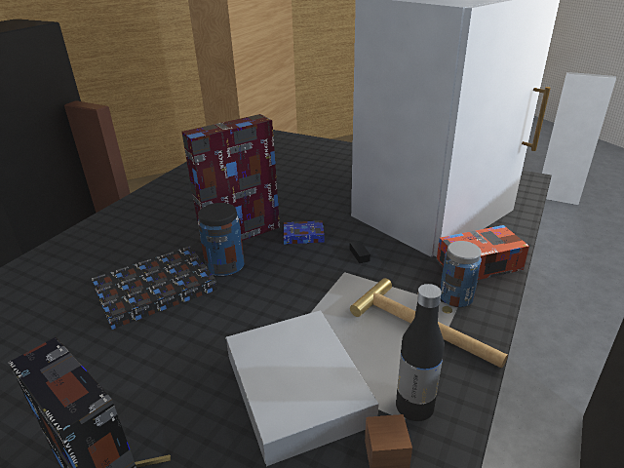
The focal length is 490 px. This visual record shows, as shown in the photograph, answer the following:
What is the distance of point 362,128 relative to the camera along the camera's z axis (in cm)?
114.2

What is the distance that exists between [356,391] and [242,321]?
303 millimetres

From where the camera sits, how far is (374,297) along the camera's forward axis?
3.185 feet

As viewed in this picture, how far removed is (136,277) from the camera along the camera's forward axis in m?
1.038

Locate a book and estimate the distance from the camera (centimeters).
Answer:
(153,286), 101.1 centimeters

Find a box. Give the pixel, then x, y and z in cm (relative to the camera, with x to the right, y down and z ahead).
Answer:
(236, 171), at (-17.0, -14.2, 110.8)

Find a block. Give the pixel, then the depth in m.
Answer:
(360, 252), 1.115 m

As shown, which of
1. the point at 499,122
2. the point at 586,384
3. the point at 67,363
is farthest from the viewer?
the point at 586,384

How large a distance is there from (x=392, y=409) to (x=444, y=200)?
0.466 metres

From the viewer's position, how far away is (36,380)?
0.573 meters

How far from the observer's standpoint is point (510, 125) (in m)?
1.098

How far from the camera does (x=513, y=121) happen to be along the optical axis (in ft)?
3.609

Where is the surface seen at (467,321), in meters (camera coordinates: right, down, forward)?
(0.298, 0.167, 0.941)

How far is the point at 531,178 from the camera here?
1452 millimetres

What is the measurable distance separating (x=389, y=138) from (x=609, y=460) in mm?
1067

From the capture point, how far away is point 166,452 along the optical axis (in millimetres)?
720

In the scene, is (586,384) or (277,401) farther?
(586,384)

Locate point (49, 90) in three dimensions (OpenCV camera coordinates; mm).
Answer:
(-903, -494, 1688)

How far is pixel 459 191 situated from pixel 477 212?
0.124m

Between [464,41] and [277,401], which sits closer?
[277,401]
